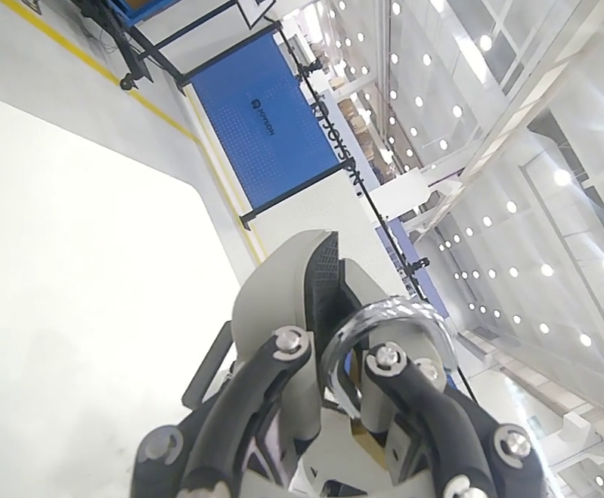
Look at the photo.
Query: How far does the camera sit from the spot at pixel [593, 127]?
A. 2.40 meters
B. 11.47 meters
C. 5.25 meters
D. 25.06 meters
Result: C
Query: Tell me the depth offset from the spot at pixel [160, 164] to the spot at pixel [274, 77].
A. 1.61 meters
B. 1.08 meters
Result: B
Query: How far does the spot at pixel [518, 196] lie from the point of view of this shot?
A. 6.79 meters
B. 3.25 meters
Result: A
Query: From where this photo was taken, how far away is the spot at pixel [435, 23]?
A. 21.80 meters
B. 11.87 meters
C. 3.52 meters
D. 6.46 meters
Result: D
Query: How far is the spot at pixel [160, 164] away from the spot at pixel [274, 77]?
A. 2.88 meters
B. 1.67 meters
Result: B
